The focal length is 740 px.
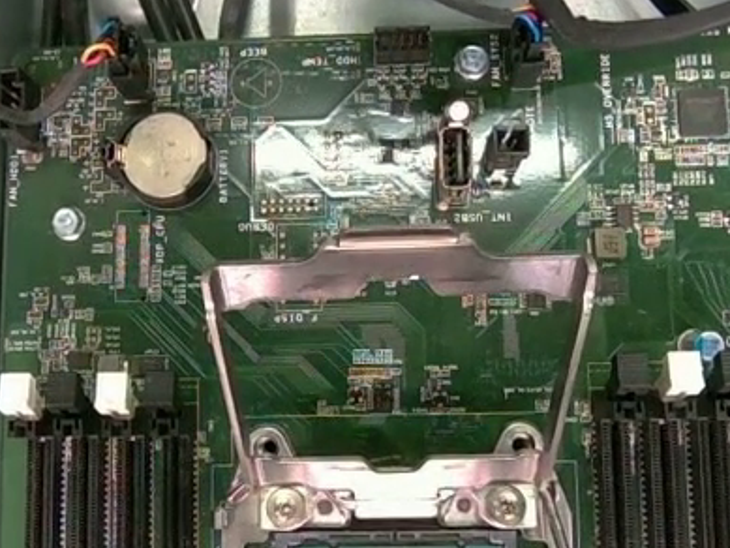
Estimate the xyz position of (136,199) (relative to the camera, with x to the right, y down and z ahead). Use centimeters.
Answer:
(-5.3, -1.7, 17.3)

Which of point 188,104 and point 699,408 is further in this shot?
point 188,104

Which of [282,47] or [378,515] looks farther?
[282,47]

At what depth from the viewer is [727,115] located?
6.80 inches

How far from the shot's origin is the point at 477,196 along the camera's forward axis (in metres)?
0.171

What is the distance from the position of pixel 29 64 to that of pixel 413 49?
92mm

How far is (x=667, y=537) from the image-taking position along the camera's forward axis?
0.155 m

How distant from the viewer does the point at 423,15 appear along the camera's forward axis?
19.4cm

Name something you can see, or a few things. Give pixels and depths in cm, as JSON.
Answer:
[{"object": "cpu cover", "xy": [396, 267], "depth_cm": 11.4}]

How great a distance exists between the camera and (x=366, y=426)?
163 mm

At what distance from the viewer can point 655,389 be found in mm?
150

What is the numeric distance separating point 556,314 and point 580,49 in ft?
0.204

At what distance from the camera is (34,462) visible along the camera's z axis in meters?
0.158

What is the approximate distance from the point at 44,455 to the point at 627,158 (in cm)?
14.7

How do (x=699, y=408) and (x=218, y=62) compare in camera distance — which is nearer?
(x=699, y=408)

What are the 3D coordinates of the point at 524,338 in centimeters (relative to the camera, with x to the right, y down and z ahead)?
(3.5, 1.5, 16.5)

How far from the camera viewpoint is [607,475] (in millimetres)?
158

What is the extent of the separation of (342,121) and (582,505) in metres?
0.101
